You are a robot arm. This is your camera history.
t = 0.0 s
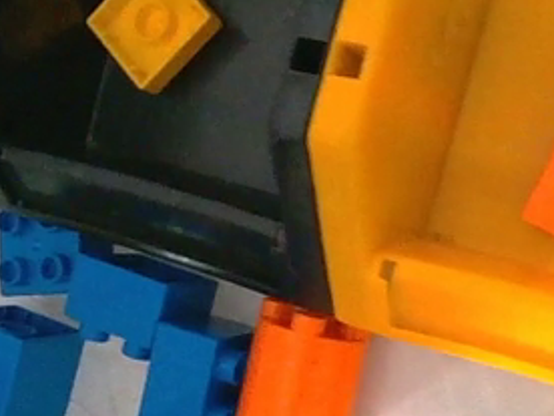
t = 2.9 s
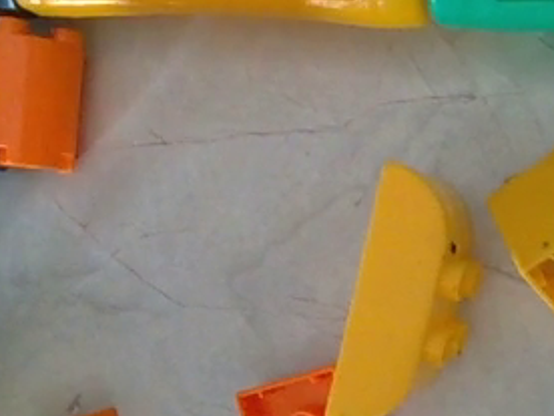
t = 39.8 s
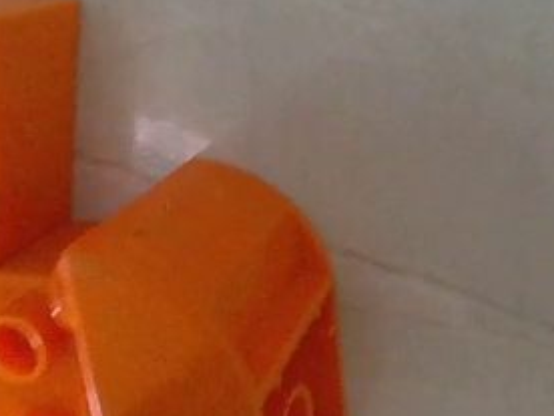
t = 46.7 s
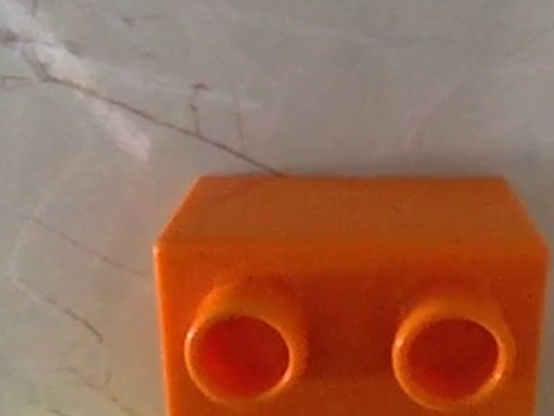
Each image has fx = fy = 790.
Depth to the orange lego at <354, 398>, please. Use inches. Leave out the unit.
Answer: 2.6
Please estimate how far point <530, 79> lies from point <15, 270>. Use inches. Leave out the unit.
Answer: 2.2
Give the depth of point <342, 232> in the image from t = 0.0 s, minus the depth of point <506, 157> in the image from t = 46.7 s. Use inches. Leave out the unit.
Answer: 3.7
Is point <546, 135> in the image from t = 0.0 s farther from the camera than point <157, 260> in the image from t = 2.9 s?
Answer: No
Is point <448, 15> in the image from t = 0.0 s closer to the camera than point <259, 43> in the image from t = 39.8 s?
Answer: No
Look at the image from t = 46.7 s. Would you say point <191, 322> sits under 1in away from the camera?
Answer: No
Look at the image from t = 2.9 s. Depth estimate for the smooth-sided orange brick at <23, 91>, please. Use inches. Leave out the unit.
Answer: 9.4
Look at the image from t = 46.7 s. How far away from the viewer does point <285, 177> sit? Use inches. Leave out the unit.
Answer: 3.1
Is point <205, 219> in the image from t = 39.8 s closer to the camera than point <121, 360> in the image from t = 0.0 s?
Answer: Yes
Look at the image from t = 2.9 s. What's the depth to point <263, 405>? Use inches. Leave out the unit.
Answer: 8.6
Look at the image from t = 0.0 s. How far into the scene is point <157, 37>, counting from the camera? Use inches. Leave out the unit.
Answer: 9.8
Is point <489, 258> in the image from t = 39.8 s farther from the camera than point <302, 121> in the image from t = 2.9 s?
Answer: No
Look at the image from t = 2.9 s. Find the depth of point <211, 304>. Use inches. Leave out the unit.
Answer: 9.4
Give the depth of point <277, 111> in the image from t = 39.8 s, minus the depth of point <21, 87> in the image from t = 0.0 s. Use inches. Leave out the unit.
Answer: -5.3
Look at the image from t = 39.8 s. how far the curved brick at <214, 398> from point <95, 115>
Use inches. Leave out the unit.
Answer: 1.8
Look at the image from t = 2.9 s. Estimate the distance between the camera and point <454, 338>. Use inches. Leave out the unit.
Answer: 7.5
